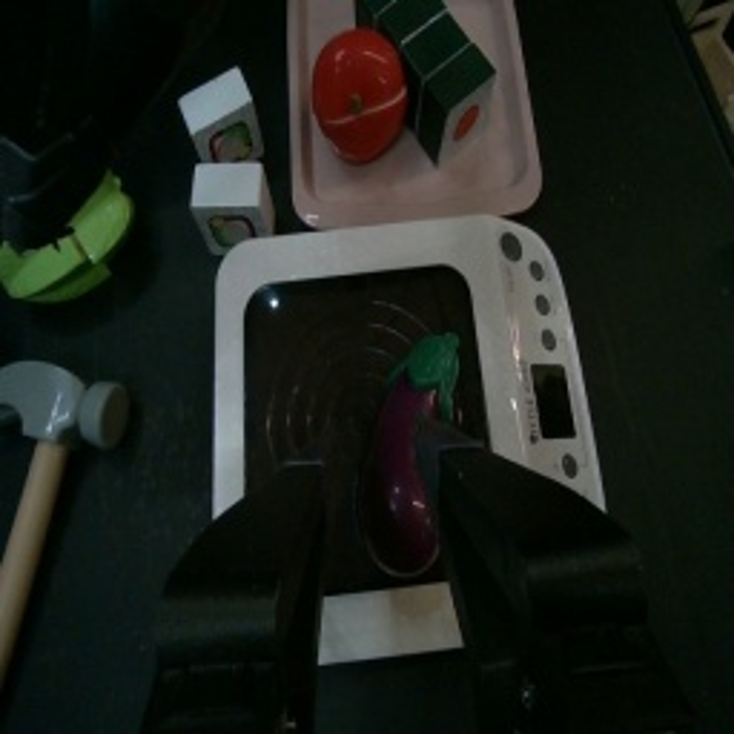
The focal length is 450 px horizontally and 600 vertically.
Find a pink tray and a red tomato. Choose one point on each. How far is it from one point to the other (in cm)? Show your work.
Pink tray: pixel (305, 144), depth ≈ 29.3 cm
Red tomato: pixel (359, 87), depth ≈ 26.1 cm
Difference across the image ≈ 3.8 cm
Depth difference = 29.3 - 26.1 = 3.2 cm
Straight-line distance = √(difference across the image² + depth difference²) = √(3.8² + 3.2²) = 5.0 cm
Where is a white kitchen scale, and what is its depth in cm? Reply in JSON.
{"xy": [511, 431], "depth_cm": 21.3}
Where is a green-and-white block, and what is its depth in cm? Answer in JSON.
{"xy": [440, 73], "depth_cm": 26.3}
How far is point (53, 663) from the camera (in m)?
0.220
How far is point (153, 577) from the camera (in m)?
0.230
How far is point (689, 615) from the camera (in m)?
0.224
